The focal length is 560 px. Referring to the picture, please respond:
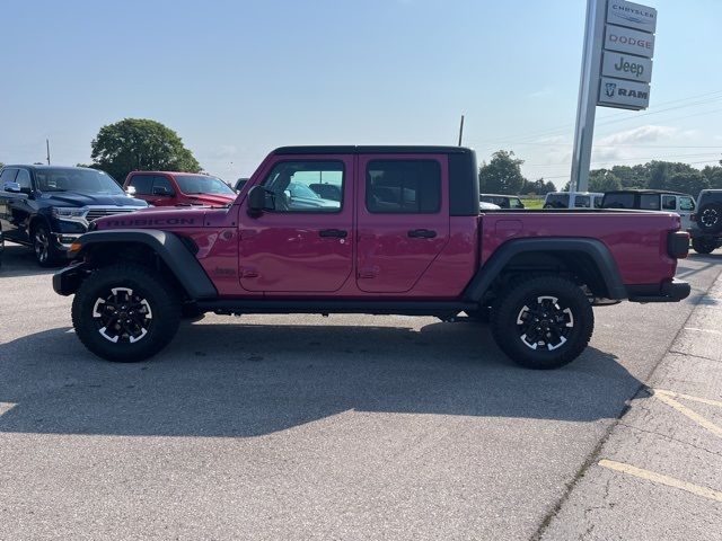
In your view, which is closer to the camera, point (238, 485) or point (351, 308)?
point (238, 485)

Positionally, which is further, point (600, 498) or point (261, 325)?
point (261, 325)

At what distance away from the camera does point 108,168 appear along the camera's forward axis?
68.5 metres

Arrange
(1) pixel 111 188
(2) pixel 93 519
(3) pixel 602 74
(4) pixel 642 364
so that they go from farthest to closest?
(3) pixel 602 74, (1) pixel 111 188, (4) pixel 642 364, (2) pixel 93 519

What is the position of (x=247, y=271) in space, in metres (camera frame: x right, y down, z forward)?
(-1.01, 0.01, 4.97)

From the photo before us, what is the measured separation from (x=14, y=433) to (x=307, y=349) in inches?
102

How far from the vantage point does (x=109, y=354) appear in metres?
4.93

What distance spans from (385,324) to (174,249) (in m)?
2.74

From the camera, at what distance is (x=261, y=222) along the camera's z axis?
4910 mm

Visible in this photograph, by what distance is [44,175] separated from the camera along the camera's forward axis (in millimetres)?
10516

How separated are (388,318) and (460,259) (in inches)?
87.5

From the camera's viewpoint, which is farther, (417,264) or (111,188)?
(111,188)

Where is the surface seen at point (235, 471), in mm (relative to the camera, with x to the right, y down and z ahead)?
(-697, 1116, 3094)

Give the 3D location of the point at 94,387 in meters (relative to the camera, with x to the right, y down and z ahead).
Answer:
(-2.09, 0.91, 4.36)

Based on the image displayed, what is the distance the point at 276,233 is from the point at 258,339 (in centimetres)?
146

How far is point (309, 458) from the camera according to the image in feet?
10.7

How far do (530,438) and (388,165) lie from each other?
260 centimetres

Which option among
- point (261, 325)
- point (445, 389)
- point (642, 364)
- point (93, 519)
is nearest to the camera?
point (93, 519)

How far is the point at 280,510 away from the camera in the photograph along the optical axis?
273 cm

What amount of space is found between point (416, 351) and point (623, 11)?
2022cm

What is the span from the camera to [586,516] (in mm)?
2723

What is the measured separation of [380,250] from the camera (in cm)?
489

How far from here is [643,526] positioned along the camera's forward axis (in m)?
2.65
